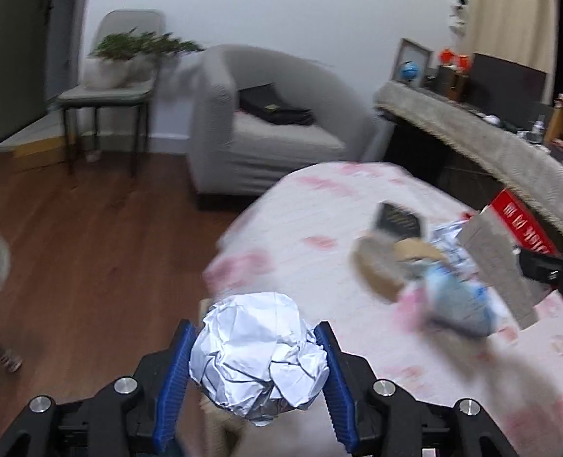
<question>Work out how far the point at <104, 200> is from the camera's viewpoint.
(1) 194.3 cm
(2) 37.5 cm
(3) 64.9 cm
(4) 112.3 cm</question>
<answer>4</answer>
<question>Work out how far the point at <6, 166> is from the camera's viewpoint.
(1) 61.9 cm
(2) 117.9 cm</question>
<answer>2</answer>
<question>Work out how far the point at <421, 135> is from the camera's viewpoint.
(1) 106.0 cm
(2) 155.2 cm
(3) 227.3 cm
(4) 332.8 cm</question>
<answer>2</answer>
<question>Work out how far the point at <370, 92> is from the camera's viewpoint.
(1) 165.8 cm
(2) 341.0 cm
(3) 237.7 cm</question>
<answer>1</answer>
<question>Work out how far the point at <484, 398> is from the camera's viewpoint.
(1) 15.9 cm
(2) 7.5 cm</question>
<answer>1</answer>
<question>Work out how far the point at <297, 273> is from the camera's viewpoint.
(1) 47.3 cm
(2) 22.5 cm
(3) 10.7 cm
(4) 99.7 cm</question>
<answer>2</answer>
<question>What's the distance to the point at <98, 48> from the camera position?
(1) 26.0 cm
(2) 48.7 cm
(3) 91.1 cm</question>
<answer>3</answer>
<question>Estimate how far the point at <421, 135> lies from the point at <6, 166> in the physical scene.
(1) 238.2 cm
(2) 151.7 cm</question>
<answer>1</answer>
